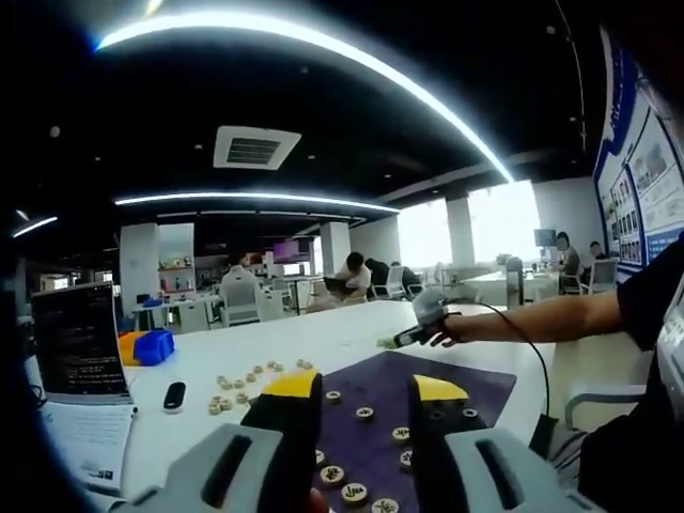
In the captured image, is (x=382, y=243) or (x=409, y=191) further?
(x=382, y=243)

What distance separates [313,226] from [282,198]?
6.776 feet

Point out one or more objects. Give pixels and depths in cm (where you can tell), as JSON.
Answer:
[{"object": "open laptop", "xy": [75, 342]}, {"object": "purple chessboard mat", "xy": [470, 376], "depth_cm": 38.9}]

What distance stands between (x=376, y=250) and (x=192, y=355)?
241.09 inches

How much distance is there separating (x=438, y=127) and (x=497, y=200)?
2.578m

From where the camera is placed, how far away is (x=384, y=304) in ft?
4.623

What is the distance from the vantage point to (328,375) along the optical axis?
0.479 m

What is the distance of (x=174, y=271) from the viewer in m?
2.848

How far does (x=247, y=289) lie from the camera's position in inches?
102.36

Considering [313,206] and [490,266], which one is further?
[313,206]

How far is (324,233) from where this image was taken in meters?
6.174

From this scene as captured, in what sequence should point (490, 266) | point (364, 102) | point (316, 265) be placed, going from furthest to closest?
point (316, 265) → point (490, 266) → point (364, 102)

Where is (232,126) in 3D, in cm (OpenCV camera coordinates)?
(-122.9, -145.3, 158.9)

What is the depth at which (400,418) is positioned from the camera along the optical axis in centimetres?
30.0

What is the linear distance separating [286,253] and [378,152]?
2.156 m

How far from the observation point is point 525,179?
3.490 m

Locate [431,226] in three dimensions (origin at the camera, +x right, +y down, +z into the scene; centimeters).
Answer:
(184.9, -125.7, 543.8)

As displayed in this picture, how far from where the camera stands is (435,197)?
517.2 centimetres
